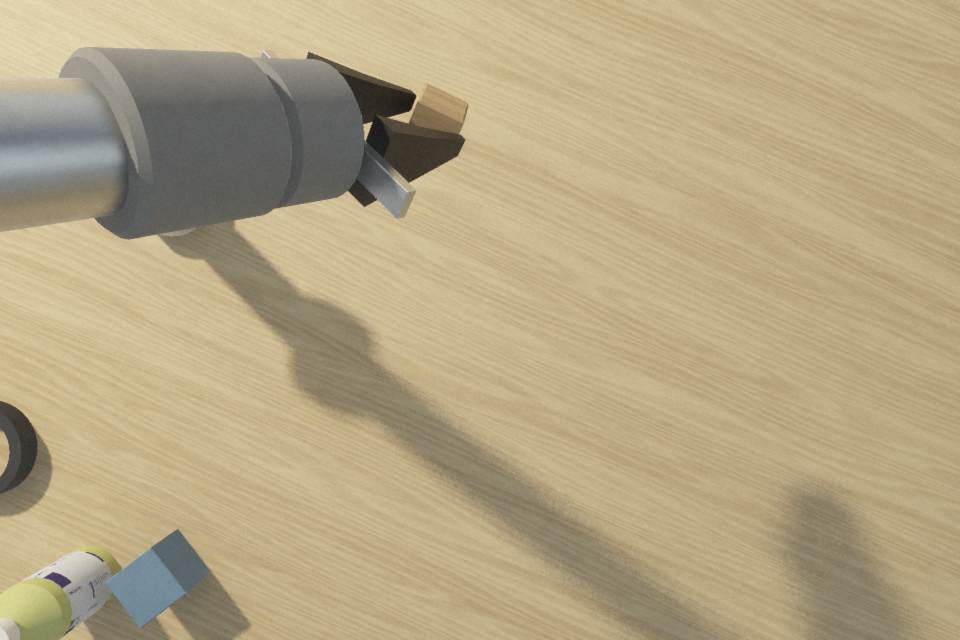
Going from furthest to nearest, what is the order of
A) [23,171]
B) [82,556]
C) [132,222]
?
[82,556] > [132,222] > [23,171]

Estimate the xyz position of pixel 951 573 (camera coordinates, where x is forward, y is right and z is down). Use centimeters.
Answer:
(67.2, 49.4, 26.6)

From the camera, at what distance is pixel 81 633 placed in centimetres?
67.3

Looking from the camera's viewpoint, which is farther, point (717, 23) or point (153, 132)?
point (717, 23)

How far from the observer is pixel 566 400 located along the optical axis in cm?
67.2

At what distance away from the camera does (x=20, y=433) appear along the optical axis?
25.66 inches

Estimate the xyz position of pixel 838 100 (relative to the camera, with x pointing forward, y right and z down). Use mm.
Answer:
(671, 375, -230)

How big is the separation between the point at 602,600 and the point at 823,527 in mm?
244

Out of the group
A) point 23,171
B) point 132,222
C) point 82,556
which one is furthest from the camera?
point 82,556

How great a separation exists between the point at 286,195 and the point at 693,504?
565 millimetres

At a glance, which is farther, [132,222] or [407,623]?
[407,623]

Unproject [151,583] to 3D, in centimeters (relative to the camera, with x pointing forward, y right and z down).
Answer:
(61.6, -31.6, 25.3)

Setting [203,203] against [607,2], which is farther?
[607,2]

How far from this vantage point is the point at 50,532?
672 mm

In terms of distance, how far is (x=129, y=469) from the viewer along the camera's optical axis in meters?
0.672

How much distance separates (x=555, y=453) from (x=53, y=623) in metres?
0.488

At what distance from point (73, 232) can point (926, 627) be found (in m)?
0.985

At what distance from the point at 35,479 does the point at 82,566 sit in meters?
0.114

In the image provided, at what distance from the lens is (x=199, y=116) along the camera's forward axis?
8.48 inches

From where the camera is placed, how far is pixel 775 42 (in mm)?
671

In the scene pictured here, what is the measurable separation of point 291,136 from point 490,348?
0.443 meters

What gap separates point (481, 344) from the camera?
26.44 inches

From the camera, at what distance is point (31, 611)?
0.562 meters
